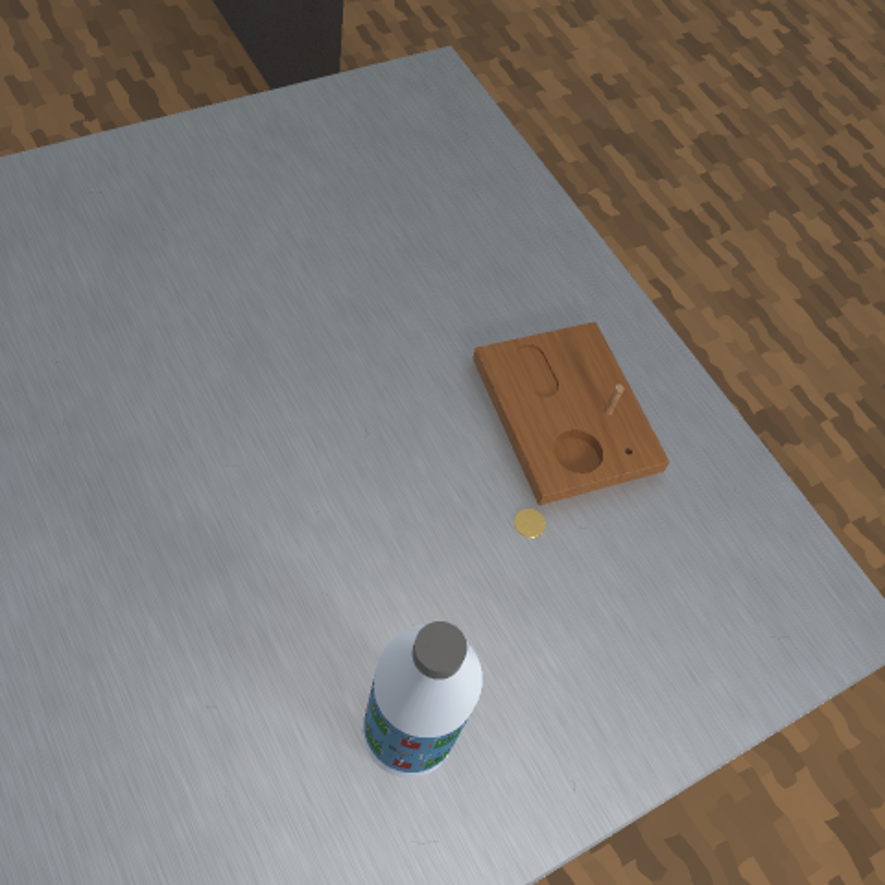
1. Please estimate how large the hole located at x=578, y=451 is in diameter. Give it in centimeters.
~4.2 centimetres
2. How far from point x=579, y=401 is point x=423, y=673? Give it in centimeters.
~36.2 centimetres
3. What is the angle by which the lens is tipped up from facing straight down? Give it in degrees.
~32°
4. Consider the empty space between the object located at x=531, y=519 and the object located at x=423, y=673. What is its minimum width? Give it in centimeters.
~15.0 centimetres
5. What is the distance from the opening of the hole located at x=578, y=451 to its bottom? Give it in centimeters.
~1.3 centimetres
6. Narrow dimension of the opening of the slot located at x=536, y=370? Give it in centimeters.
~2.7 centimetres
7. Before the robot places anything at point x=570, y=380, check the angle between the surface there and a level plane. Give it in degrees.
~0°
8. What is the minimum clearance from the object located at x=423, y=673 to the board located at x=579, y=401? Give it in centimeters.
~18.2 centimetres
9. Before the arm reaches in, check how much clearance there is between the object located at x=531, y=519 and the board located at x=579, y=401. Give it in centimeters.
~0.6 centimetres
